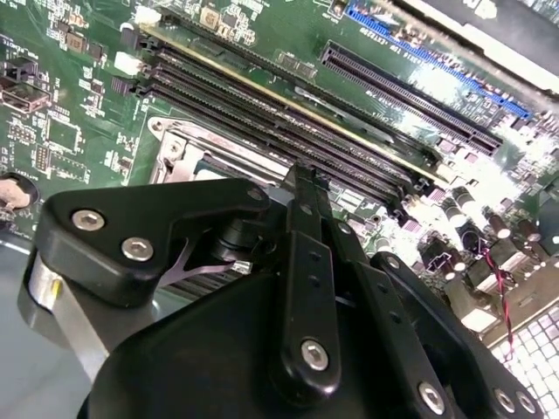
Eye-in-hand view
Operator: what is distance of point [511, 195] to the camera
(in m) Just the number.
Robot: 0.178
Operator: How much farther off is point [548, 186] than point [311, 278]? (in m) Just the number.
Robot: 0.090
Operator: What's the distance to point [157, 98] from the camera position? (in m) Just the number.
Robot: 0.166
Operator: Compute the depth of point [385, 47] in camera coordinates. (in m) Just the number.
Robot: 0.145
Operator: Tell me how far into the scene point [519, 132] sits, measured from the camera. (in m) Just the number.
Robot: 0.160
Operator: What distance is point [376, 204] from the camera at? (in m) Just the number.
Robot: 0.187
